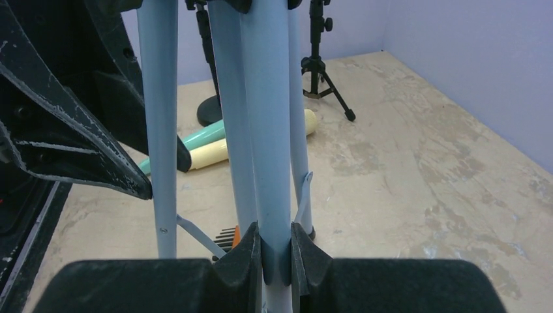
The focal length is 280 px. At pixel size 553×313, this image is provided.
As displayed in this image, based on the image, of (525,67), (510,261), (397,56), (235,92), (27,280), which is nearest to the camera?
(235,92)

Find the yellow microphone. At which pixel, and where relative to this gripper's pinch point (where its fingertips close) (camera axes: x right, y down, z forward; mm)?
(216, 153), offset (-101, -46, 303)

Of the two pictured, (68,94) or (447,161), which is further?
(447,161)

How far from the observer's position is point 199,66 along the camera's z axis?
666 mm

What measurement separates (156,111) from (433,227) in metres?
0.355

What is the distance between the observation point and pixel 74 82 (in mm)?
172

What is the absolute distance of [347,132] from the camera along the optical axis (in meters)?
0.503

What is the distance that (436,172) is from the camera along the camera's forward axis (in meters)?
0.420

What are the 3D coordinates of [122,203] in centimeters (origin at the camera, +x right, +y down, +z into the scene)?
(-23.5, 6.4, 41.6)

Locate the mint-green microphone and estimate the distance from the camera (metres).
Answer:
(196,139), 0.463 metres

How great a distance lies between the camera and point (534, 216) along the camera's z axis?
355 millimetres

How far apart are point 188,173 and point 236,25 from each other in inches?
14.92

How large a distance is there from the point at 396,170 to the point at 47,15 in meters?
0.420

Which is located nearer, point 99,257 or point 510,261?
point 510,261

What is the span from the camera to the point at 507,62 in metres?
0.441

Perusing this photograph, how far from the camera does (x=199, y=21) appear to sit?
0.443m

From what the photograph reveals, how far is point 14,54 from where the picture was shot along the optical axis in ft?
0.419

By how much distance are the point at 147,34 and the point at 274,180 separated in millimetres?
68

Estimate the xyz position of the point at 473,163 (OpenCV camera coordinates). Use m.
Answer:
(0.292, 0.006, 0.428)
